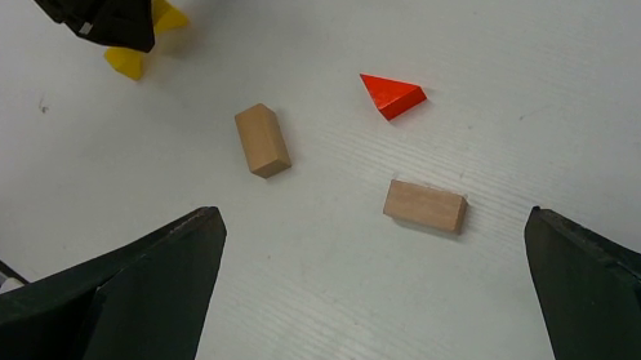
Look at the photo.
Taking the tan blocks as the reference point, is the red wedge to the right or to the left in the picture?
Right.
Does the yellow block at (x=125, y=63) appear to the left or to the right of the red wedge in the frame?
Left.
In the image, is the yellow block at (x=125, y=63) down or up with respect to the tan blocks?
Up.
